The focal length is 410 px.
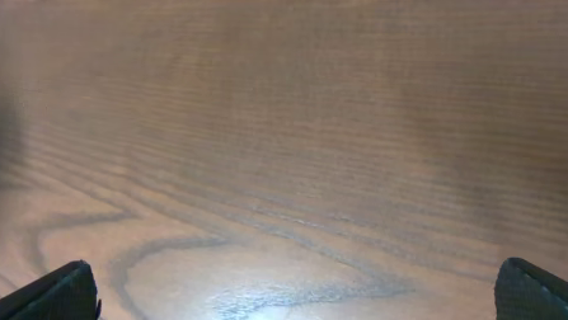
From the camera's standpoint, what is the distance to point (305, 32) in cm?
28.6

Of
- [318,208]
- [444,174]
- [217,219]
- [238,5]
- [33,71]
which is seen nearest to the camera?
[444,174]

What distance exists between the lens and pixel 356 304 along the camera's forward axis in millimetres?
232

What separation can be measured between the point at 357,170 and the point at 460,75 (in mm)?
83

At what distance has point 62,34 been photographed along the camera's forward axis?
380mm

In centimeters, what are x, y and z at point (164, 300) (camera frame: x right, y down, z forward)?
(-7.9, 9.2, 27.7)

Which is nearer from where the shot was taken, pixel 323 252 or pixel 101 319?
pixel 323 252

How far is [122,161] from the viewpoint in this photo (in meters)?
0.32

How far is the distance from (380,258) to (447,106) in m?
0.10

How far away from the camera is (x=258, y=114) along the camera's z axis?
0.933ft

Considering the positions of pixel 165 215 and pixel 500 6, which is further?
pixel 165 215

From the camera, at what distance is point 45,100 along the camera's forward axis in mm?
367

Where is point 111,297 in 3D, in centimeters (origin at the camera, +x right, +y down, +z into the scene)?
(-12.0, 9.6, 29.2)

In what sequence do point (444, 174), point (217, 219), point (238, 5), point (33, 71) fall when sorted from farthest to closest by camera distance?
point (33, 71), point (238, 5), point (217, 219), point (444, 174)

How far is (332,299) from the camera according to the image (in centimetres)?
23.8

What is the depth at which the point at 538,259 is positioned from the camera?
0.21 metres

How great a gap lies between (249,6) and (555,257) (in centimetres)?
25.4

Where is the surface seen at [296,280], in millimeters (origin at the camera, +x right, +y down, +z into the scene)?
(8, 71, 248)

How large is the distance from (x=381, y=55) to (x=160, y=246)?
0.645 ft

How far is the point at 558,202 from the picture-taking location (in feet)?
0.68

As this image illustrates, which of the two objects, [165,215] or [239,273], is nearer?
[239,273]

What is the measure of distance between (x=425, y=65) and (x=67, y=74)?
0.993 ft

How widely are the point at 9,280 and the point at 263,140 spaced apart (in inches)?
9.30
